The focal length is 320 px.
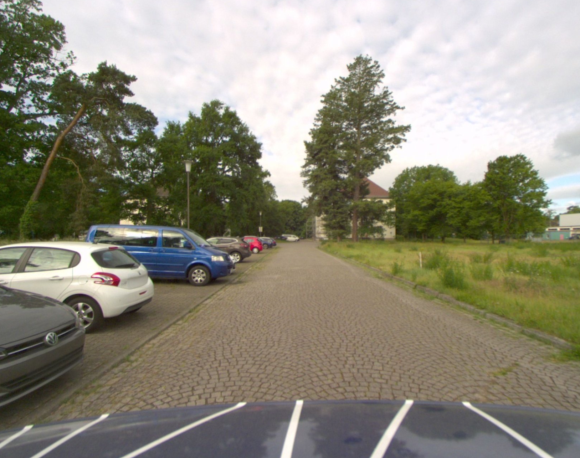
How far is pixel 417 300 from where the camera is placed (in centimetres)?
907

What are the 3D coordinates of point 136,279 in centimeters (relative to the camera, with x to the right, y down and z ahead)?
(-285, 95, 617)

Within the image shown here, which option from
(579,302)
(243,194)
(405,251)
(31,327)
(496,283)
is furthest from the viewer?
(243,194)

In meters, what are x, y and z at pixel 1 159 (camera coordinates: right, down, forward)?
(-26.93, -6.42, 31.58)

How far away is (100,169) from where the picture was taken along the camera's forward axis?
35.3 meters

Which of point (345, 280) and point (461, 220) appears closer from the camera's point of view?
point (345, 280)

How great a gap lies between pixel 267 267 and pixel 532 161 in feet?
127

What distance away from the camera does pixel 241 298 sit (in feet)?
29.6

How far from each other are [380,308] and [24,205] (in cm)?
3896

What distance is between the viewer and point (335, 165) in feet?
165

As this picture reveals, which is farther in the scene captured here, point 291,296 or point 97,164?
point 97,164

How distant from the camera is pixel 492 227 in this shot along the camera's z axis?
41549mm

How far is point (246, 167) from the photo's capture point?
60.1m

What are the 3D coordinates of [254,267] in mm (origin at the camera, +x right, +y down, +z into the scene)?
(-1872, 2167, 17965)

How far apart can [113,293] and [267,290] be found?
514 cm

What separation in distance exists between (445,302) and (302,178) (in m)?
49.3

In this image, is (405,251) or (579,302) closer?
(579,302)

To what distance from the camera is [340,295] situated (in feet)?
30.6

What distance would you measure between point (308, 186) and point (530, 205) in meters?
32.5

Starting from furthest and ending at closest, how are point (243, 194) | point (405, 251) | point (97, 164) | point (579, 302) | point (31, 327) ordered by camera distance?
point (243, 194), point (97, 164), point (405, 251), point (579, 302), point (31, 327)

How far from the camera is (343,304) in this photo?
8159 mm

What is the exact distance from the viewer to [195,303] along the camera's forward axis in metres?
8.45

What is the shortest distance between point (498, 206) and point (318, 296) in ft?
122
